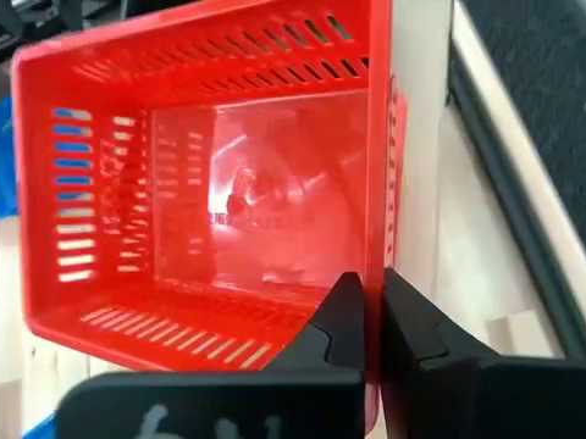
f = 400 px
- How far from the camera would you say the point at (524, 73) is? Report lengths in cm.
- 68.1 cm
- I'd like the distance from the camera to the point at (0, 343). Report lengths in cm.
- 46.9 cm
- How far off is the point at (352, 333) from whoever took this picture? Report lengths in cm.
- 6.9 cm
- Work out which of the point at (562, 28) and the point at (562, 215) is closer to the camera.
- The point at (562, 215)
